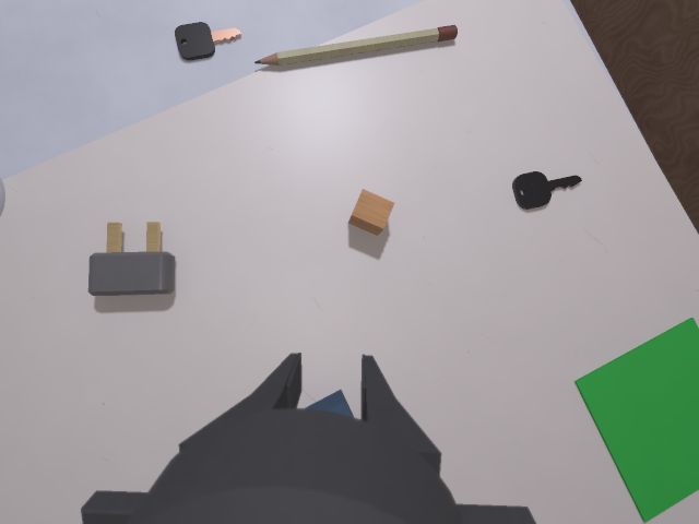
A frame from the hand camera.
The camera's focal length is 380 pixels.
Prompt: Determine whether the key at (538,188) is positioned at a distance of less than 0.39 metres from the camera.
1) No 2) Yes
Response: 2

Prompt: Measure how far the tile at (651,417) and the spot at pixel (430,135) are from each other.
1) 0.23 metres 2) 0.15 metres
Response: 1

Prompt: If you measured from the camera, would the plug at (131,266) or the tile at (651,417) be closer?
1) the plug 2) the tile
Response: 1

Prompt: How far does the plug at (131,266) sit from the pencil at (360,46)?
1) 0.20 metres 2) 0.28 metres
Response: 1

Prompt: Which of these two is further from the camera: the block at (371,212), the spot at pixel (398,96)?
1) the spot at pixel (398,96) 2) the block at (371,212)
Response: 1

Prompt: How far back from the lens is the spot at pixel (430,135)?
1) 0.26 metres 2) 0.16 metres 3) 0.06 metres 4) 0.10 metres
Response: 1

